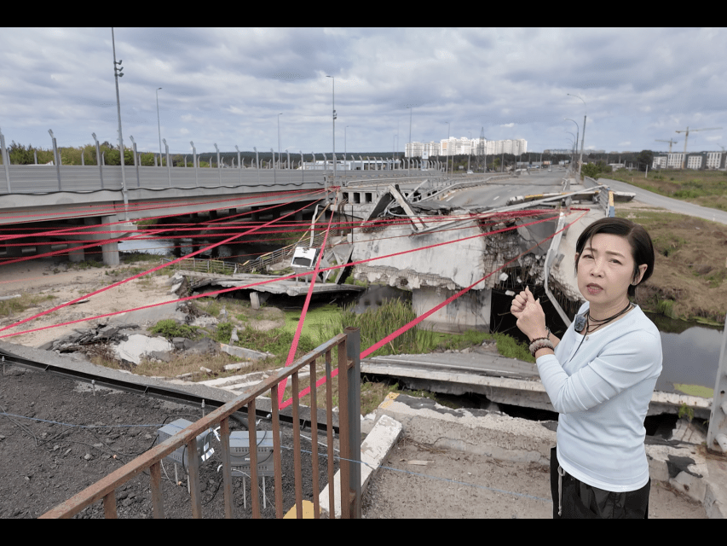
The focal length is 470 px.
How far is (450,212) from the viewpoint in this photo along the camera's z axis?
45.6ft

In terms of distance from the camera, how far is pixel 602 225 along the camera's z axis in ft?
6.64

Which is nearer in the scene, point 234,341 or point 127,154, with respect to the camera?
point 234,341

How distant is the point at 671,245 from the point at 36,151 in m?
36.5

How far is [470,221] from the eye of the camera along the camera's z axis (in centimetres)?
1305

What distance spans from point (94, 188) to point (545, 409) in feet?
60.0

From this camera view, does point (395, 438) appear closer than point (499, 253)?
Yes

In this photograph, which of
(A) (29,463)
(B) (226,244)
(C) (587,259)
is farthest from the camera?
(B) (226,244)

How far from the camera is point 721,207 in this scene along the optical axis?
33141mm

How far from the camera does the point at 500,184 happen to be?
117 feet

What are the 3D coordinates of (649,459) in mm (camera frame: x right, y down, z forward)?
(2273, 1485, 3850)

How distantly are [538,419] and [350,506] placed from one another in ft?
20.9

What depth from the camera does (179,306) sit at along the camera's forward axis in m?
14.1

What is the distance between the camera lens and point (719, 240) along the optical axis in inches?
903

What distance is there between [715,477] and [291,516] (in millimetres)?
3063

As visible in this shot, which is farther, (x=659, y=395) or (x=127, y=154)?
(x=127, y=154)

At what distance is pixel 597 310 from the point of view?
6.77 feet

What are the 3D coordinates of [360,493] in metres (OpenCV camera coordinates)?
(-0.02, 1.46, 3.13)

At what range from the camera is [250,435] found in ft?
6.43

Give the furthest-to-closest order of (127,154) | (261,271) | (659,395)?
(127,154) > (261,271) > (659,395)

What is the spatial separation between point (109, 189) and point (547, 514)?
65.6 ft

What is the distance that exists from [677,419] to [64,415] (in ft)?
25.8

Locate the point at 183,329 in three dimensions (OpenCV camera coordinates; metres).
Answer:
(-4.63, 1.46, 11.94)
